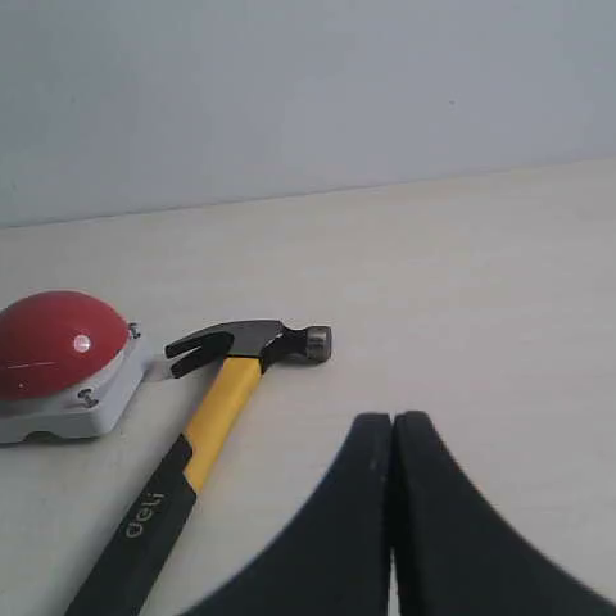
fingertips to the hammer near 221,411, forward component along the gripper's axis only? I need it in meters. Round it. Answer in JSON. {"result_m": 0.22}
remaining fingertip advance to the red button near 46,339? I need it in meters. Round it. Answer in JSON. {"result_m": 0.24}
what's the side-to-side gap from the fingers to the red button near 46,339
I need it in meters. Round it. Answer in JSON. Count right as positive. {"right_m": -0.20}
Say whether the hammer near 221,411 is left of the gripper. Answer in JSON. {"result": true}
